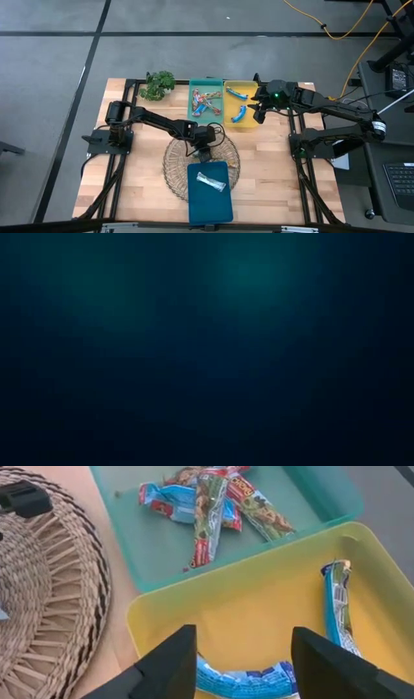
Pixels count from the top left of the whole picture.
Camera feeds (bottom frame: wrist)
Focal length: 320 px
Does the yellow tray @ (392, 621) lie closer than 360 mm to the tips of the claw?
yes
